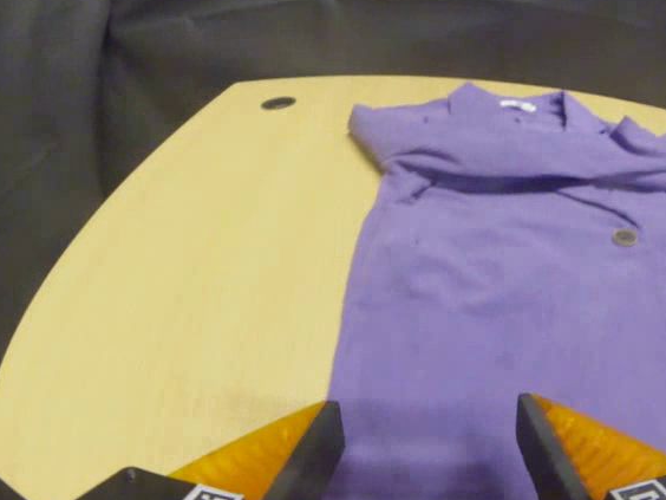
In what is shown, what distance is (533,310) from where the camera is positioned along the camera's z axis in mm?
225

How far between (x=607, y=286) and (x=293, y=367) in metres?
0.235

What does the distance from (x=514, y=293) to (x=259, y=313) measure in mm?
182

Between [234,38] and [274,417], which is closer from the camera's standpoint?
[274,417]

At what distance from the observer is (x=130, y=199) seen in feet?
1.342

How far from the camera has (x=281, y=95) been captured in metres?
0.617

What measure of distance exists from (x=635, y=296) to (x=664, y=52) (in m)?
0.704

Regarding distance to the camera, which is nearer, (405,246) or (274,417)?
(274,417)

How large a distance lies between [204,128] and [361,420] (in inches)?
20.47

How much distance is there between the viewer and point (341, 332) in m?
0.241

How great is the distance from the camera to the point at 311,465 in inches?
4.21

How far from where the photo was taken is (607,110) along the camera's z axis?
0.513m

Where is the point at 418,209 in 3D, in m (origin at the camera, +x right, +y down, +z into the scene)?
(0.073, -0.039, 0.316)

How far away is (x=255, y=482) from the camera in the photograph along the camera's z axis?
89 millimetres

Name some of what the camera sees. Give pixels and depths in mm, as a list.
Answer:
- purple shirt (547, 309): 224 mm
- wooden table (193, 261): 317 mm

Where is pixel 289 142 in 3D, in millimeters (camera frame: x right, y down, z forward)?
(-60, -154, 466)

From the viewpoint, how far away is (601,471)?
0.225 feet

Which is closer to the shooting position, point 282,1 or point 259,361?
point 259,361
